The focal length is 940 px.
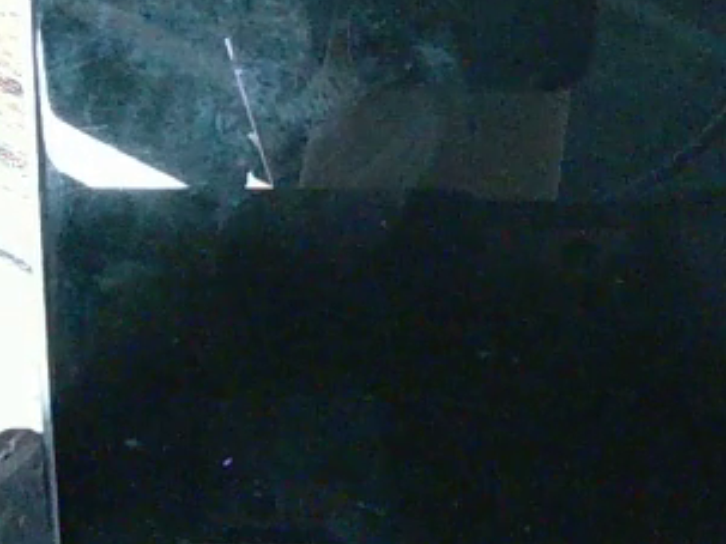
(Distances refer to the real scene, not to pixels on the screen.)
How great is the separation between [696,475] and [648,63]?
0.04 m

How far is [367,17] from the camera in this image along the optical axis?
0.270 feet

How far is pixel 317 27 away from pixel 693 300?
0.04 metres

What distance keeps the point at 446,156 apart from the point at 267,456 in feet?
0.11

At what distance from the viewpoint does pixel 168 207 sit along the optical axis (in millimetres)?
87

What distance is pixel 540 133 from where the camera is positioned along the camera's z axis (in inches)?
3.33

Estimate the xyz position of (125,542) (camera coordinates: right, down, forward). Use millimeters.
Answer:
(-23, 26, 95)

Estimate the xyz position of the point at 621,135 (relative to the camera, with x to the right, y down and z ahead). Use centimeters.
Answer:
(2.4, -1.3, 8.5)

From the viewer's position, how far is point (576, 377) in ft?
0.29

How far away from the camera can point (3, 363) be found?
0.13 m

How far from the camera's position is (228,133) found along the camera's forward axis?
85 millimetres

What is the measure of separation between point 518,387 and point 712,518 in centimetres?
2.3

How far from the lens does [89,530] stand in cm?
9.5

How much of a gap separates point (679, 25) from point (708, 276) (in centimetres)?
2.4

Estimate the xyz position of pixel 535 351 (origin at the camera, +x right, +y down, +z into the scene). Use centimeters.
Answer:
(1.6, 0.7, 8.9)

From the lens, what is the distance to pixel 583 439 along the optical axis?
0.09 metres

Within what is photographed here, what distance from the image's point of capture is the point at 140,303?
0.09 meters

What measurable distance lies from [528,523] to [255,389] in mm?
29
